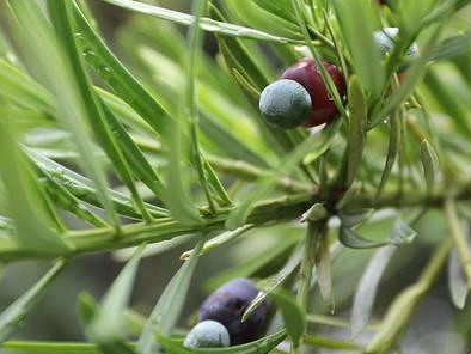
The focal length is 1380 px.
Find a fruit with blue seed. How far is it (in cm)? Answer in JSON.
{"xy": [234, 310], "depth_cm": 27.4}
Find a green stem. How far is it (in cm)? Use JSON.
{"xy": [303, 305], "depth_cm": 24.7}
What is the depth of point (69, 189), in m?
0.25
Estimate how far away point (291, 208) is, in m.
0.27
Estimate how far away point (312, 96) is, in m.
0.26
